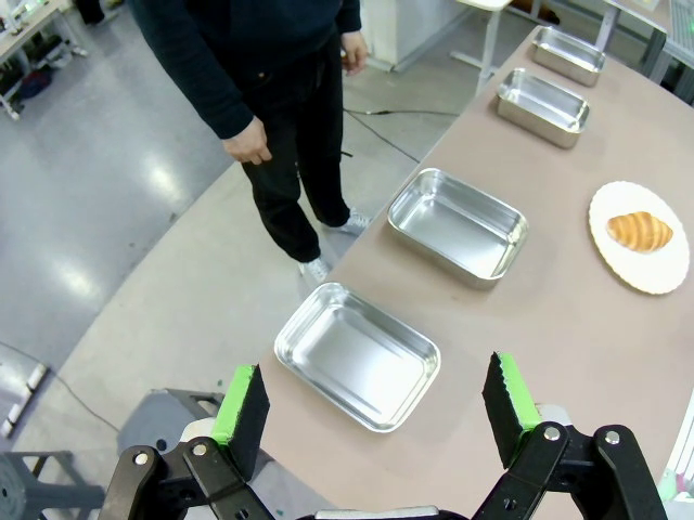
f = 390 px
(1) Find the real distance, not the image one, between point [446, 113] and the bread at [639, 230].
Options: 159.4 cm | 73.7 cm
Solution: 159.4 cm
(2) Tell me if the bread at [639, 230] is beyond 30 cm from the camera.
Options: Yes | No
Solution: Yes
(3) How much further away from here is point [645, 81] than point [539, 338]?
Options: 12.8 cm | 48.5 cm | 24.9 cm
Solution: 24.9 cm
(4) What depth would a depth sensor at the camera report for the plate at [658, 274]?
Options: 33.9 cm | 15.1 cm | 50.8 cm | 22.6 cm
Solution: 50.8 cm
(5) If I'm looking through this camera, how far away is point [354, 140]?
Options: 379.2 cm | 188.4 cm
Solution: 188.4 cm
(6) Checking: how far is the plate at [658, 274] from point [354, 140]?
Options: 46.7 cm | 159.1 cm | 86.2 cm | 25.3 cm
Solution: 159.1 cm
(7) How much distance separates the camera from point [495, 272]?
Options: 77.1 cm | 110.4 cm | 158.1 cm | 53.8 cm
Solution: 53.8 cm
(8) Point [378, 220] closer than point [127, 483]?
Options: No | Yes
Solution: No
